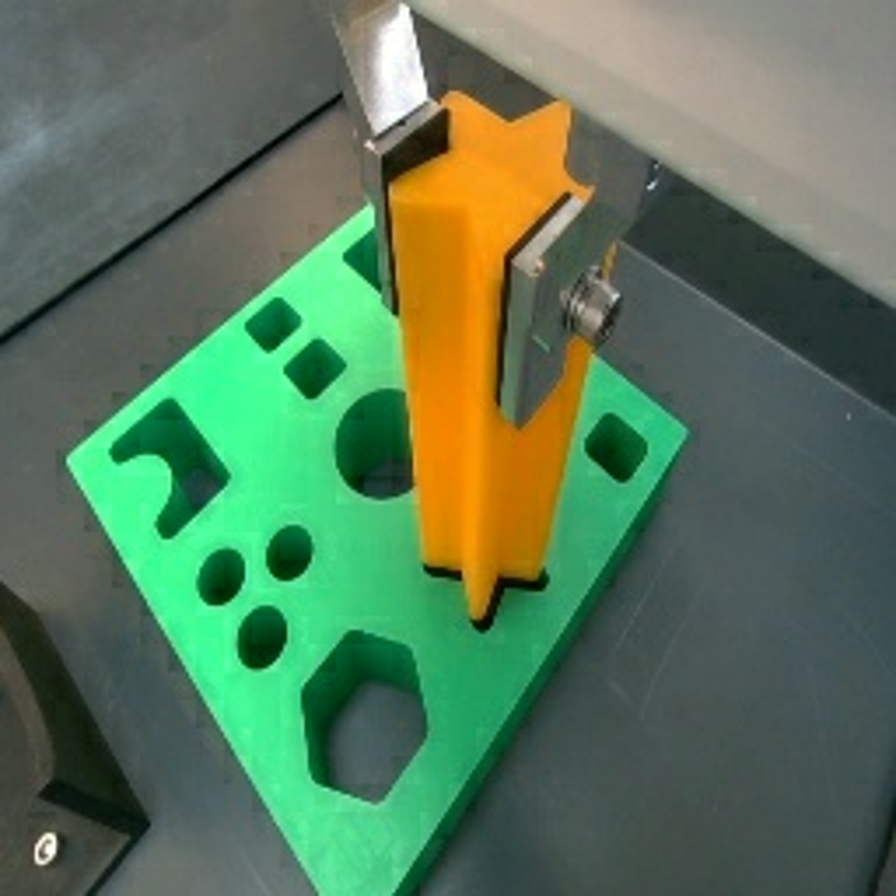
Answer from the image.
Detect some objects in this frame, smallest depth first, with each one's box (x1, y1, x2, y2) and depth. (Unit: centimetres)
black plastic part: [0, 584, 147, 896]; 19.6 cm
green board with holes: [70, 210, 686, 896]; 26.6 cm

